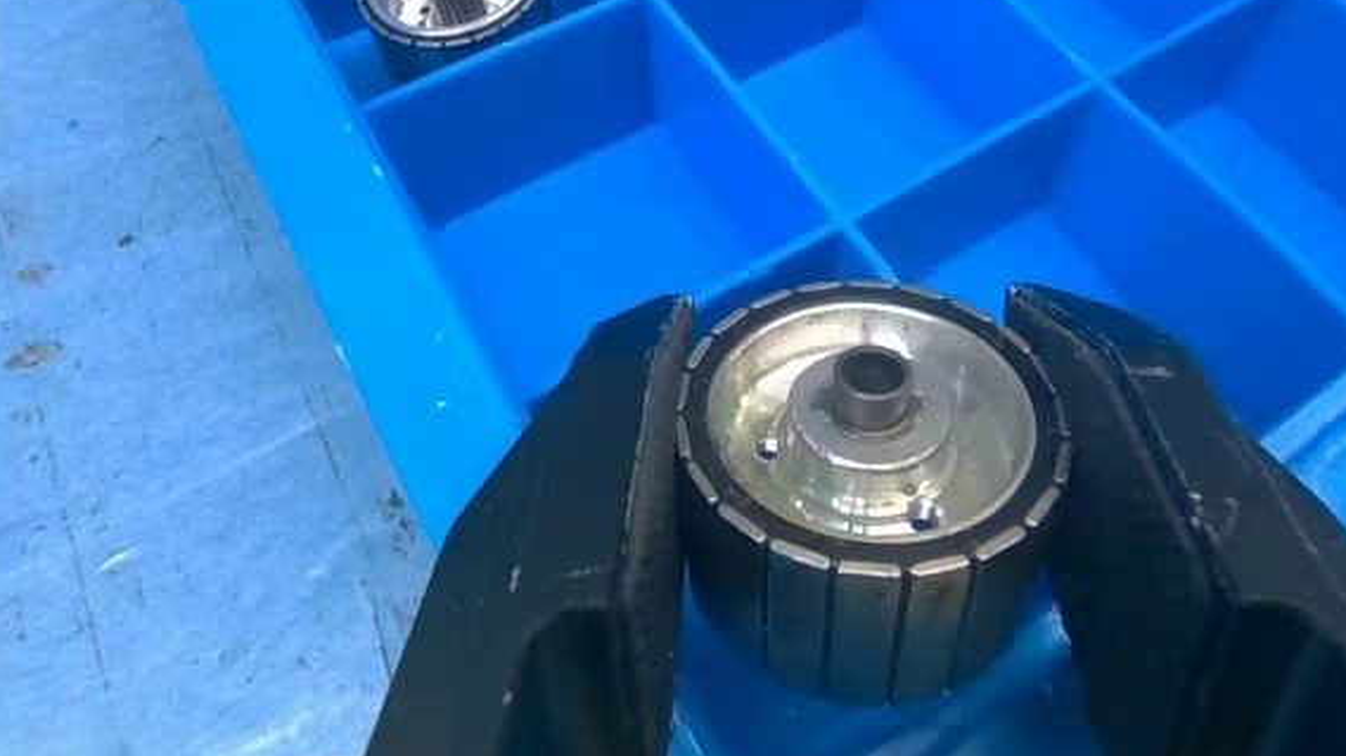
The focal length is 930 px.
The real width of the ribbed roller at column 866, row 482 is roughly 0.03 m.
